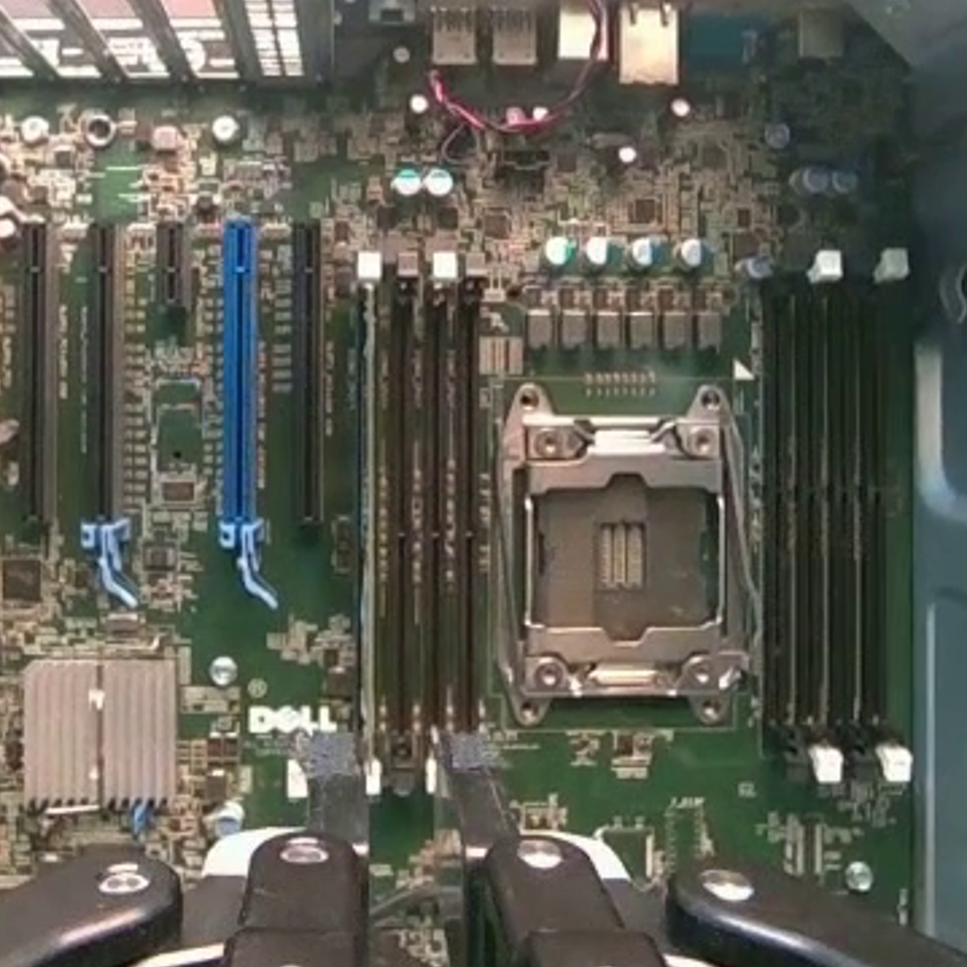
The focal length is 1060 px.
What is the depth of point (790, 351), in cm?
32.6
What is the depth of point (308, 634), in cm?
32.4
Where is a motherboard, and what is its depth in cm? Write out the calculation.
Position in the image: (367, 418)
Endpoints: (381, 57), (391, 894)
Span in the image = sqrt((391 - 381)**2 + (894 - 57)**2) = 837 px
True span ~ 25.7 cm
Depth = focal length * true span / span in the image = 1060 * 25.7 / 837 = 32.5 cm
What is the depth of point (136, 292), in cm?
32.5
